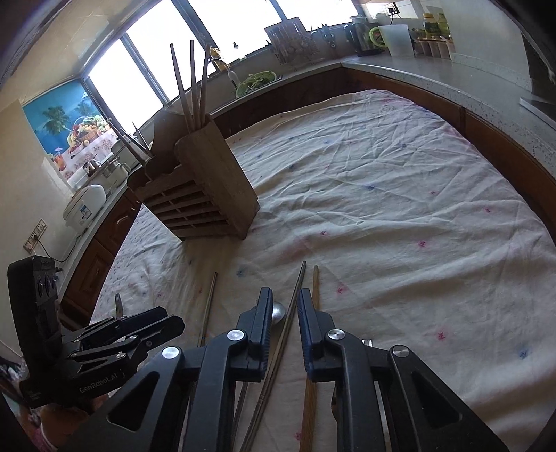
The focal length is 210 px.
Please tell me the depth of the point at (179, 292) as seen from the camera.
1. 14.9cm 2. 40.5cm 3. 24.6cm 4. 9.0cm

3

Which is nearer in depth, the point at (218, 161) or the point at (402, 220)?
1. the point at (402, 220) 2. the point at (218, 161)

1

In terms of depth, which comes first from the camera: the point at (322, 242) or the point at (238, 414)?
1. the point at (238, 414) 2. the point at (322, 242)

1

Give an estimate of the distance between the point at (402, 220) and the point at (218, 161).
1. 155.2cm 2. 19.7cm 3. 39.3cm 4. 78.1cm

2

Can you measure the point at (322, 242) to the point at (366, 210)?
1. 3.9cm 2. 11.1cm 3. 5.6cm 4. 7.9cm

3

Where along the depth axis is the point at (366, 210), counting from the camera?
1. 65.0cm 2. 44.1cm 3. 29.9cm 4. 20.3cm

4

